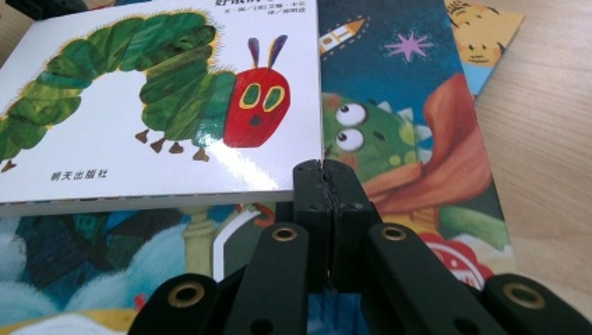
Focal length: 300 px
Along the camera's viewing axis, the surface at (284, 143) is 10.3cm out.
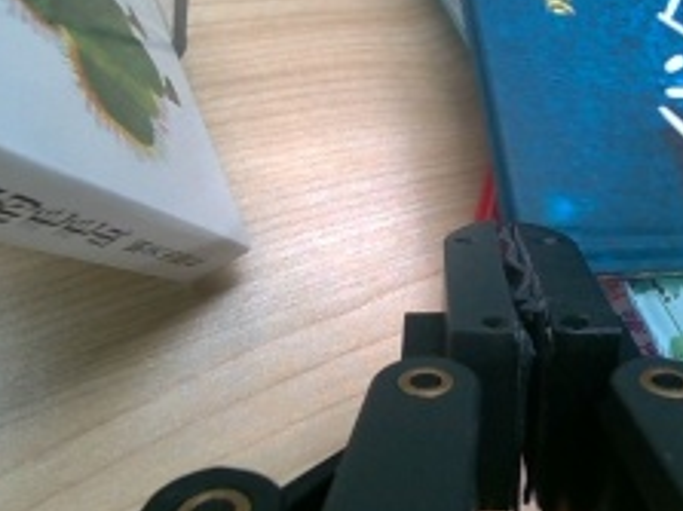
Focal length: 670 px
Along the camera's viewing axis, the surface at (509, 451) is 7.7cm out.
